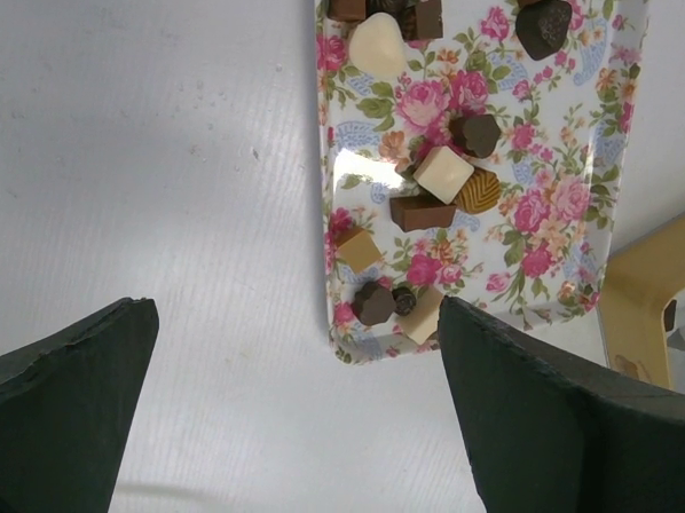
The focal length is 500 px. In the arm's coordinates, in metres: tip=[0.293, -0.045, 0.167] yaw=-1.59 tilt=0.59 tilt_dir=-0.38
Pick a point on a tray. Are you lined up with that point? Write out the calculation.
Tray: at (596, 135)
Spot straight below the gripper: (236, 192)
Error right in the image ~ 0.247 m
Error up in the image ~ 0.028 m
Image right, in the arm's axes = (cos(yaw), sin(yaw)) = (cos(-1.59), sin(-1.59)) = (-0.019, -1.000)
Image up, in the arm's axes = (-sin(yaw), cos(yaw)) = (1.000, -0.019)
Move = error right * image right + error up * image up = 0.247 * (-0.019, -1.000) + 0.028 * (1.000, -0.019) = (0.023, -0.248) m
Target = tip + move = (0.293, -0.045) + (0.023, -0.248) = (0.316, -0.293) m
Distance to move = sqrt(0.023**2 + (-0.248)**2) = 0.249 m
Lined up (within 0.02 m)? 0.249 >= 0.02, so no
